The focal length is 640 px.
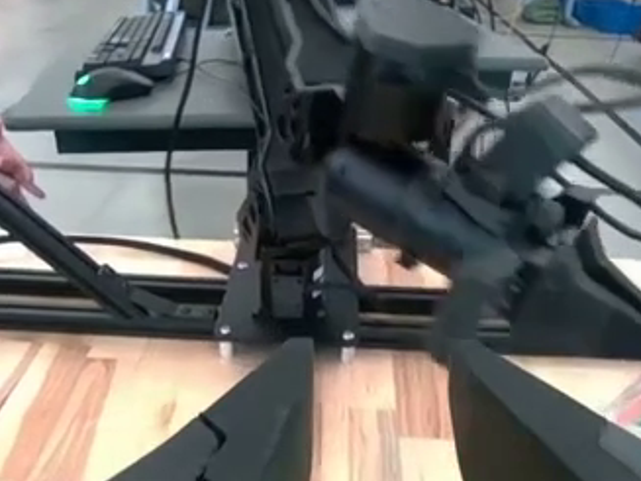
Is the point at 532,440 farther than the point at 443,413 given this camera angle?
No

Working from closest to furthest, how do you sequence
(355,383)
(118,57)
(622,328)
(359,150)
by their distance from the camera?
(622,328) → (359,150) → (355,383) → (118,57)

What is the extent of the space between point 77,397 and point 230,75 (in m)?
0.698

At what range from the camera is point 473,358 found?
0.313 ft

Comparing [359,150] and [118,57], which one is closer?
[359,150]

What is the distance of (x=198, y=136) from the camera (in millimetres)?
910

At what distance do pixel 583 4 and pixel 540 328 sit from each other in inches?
237.43

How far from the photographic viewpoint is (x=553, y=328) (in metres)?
0.323

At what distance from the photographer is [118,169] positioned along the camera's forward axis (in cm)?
296.4

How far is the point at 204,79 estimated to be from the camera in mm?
1047

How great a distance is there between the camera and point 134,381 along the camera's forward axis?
0.521m

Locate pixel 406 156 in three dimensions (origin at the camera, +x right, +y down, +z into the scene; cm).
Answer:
(4.8, -4.6, 35.2)

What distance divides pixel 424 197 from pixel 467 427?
25.9 centimetres

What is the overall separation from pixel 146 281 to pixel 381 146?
345 mm

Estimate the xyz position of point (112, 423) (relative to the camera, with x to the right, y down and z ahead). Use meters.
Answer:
(-0.158, 0.139, 0.481)

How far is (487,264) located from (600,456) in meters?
0.226

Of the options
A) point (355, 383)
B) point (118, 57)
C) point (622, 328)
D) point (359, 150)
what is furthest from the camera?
point (118, 57)

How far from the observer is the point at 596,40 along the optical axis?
5239mm

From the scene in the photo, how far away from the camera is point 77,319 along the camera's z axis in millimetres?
569

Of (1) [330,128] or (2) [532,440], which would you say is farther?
(1) [330,128]

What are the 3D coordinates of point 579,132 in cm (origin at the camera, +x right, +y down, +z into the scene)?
(12.8, -5.3, 31.5)

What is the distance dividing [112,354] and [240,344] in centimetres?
11.0

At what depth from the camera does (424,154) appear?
0.350 metres
